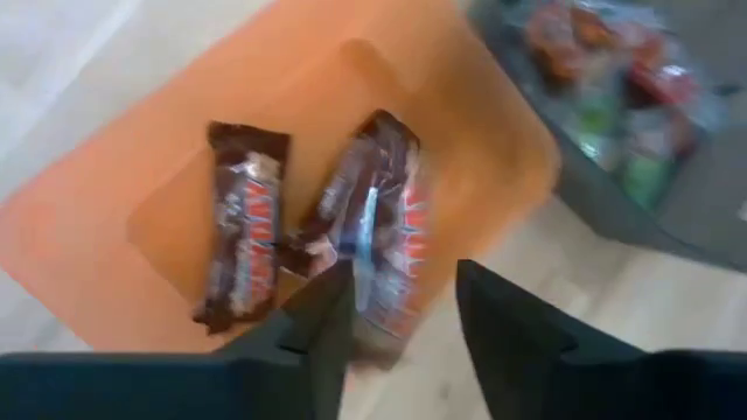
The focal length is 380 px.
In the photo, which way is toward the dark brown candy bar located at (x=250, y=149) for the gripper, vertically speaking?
up
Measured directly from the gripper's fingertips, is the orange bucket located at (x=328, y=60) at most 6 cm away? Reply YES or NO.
NO
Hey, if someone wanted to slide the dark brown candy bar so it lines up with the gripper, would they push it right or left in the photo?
right
